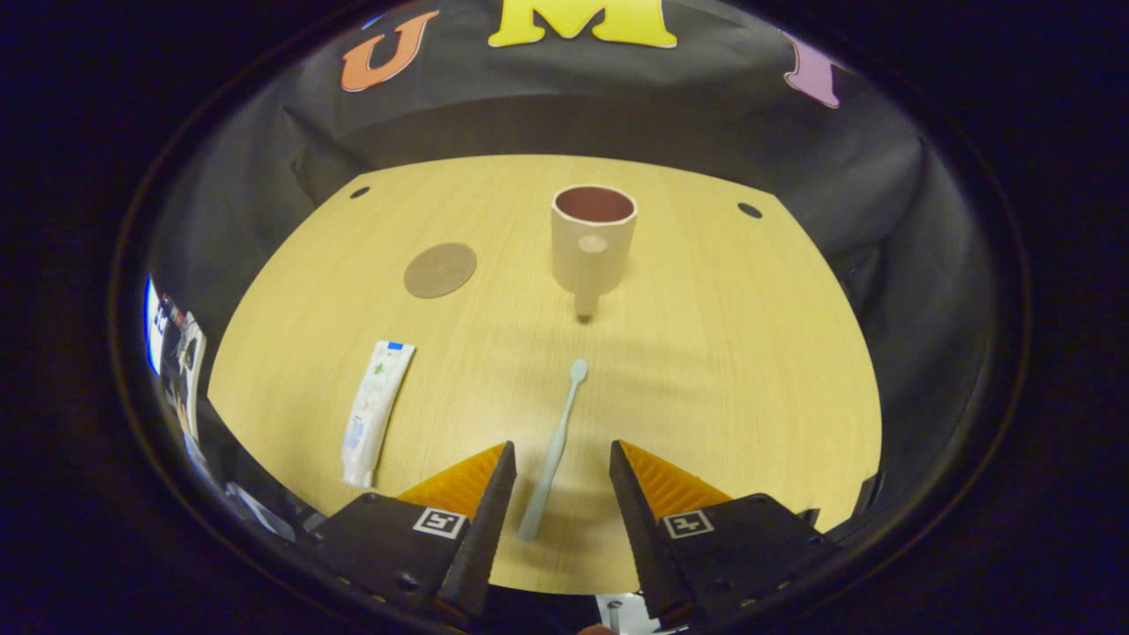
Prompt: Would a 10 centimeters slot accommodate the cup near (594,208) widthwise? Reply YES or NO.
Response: YES

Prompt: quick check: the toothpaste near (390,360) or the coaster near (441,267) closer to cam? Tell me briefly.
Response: The toothpaste, it seems.

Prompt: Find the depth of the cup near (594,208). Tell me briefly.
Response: Roughly 27.6 centimeters from the viewpoint.

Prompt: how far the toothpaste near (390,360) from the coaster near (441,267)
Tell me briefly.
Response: That's roughly 14.1 centimeters.

